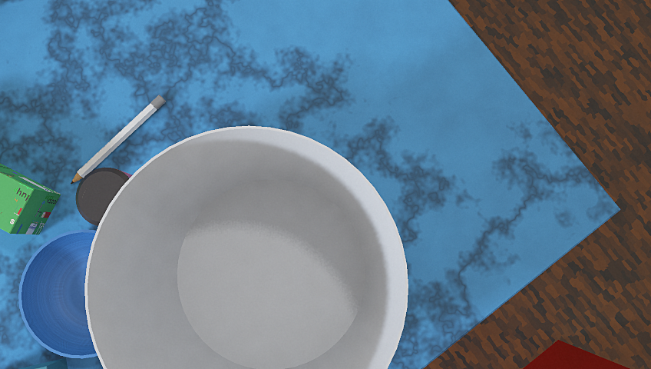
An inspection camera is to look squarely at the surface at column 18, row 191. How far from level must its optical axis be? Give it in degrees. 90
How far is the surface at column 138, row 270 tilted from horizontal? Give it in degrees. 86
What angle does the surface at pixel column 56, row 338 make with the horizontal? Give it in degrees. 59
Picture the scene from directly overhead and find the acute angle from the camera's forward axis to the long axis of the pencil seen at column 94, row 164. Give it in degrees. 46
